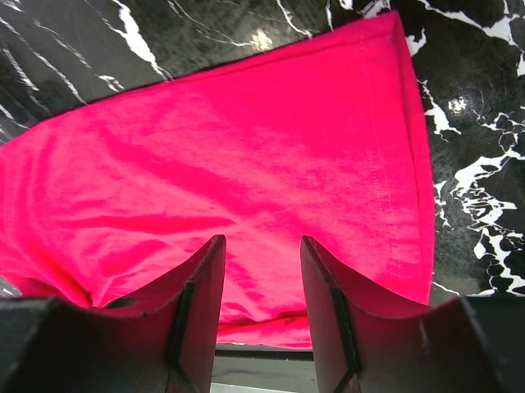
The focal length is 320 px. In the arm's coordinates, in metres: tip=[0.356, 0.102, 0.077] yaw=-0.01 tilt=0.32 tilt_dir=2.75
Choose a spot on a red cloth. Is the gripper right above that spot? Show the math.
Red cloth: at (281, 145)
Going straight down, the gripper lands at: (295, 158)
Offset right in the image ≈ -0.009 m
Offset up in the image ≈ 0.008 m
Image right, in the arm's axes = (cos(yaw), sin(yaw)) = (cos(-0.01), sin(-0.01)) = (1.000, -0.010)
Image up, in the arm's axes = (-sin(yaw), cos(yaw)) = (0.010, 1.000)
Move = offset right × image right + offset up × image up = -0.009 × (1.000, -0.010) + 0.008 × (0.010, 1.000) = (-0.009, 0.008) m
Goal = tip + move = (0.356, 0.102) + (-0.009, 0.008) = (0.347, 0.110) m
Length of the move = √((-0.009)² + 0.008²) = 0.012 m
Lined up (within 0.02 m)? 0.012 < 0.02, so yes
